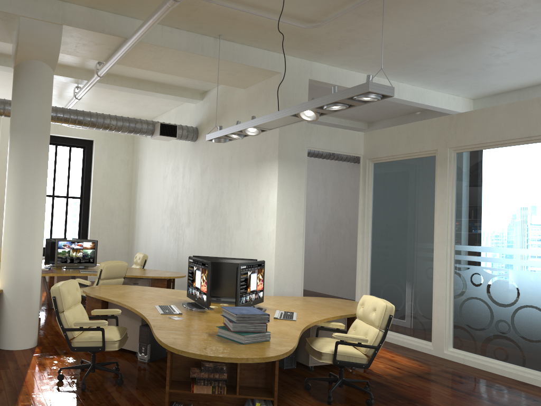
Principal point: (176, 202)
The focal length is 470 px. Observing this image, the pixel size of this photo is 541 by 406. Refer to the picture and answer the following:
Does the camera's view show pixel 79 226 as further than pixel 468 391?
Yes

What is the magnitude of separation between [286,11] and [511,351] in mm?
5080

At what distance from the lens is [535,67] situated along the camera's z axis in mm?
7437

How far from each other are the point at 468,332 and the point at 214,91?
5.91m

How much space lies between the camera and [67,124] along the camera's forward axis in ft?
29.1

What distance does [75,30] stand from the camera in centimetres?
613

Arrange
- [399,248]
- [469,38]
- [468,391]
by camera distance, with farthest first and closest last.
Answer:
[399,248] → [469,38] → [468,391]

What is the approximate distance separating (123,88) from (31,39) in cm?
337

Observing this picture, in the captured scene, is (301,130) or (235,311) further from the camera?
(301,130)

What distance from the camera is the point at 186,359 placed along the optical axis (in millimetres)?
3898

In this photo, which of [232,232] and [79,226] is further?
[79,226]

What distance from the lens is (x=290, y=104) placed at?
24.4 ft

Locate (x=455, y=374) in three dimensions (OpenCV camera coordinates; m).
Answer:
(3.43, 2.11, 5.78)

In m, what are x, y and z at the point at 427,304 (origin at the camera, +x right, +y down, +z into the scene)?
(3.67, 1.49, 6.88)

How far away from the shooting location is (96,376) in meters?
5.05

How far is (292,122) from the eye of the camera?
533 centimetres

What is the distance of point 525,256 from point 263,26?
4393 mm

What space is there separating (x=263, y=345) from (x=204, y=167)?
6.10 metres

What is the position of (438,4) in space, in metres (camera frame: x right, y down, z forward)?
(3.11, -2.36, 5.58)

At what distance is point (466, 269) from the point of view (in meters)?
6.37

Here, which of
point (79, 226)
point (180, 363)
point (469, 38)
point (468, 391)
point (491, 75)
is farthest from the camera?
point (79, 226)

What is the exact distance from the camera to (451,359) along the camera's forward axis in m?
6.41

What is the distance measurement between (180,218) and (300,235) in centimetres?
353
